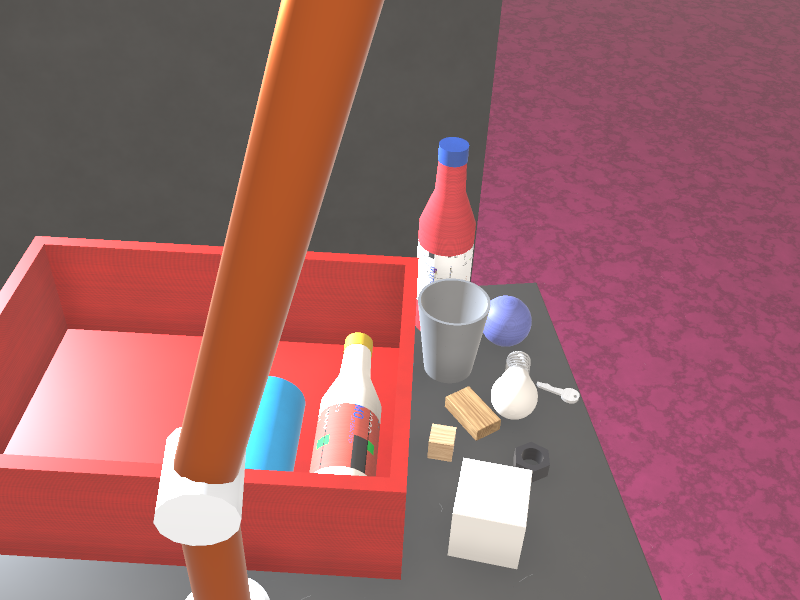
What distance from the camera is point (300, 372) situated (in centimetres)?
92.2

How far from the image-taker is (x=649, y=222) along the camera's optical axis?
2515 millimetres

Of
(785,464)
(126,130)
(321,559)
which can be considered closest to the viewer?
(321,559)

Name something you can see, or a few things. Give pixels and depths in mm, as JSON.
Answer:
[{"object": "cup", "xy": [451, 339], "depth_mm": 870}, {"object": "block", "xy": [472, 413], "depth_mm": 869}]

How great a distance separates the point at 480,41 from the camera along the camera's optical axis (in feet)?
4.018

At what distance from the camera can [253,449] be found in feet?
2.472

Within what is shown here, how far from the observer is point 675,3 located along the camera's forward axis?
386.3 centimetres

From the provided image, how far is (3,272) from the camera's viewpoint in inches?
54.04

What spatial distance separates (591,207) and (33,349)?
6.434 ft

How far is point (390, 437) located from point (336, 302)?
15.9 cm

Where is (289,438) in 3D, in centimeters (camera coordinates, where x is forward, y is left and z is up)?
(78.4, 10.1, -12.6)

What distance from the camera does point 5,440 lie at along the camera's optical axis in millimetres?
828

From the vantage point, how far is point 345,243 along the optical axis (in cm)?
142.2

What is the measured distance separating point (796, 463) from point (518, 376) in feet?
4.063

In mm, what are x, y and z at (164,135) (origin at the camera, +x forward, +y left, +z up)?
(1256, 343, 240)

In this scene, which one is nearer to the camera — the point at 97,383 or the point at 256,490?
the point at 256,490

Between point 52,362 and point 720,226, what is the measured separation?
2.077 metres

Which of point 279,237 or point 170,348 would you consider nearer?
point 279,237
